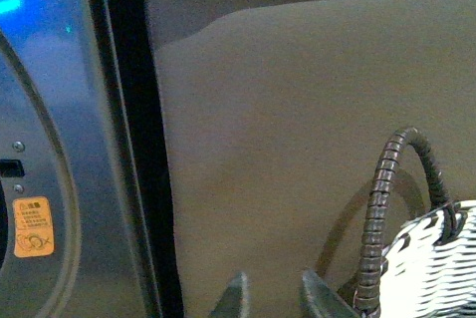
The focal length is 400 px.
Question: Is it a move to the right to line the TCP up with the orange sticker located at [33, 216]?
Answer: no

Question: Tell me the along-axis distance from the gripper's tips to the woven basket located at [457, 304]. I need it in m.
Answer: about 0.17 m

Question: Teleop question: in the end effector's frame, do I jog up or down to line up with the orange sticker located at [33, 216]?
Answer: down

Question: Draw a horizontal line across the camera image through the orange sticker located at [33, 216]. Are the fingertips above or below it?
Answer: below

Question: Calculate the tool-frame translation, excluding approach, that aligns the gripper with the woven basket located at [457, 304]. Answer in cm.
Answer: right by 19 cm / down by 19 cm

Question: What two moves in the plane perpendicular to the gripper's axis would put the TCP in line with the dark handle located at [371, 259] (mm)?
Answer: right by 61 mm / down by 57 mm

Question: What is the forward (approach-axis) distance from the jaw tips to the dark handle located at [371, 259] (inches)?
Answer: about 3 in

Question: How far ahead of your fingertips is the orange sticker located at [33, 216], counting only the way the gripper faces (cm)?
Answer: about 19 cm

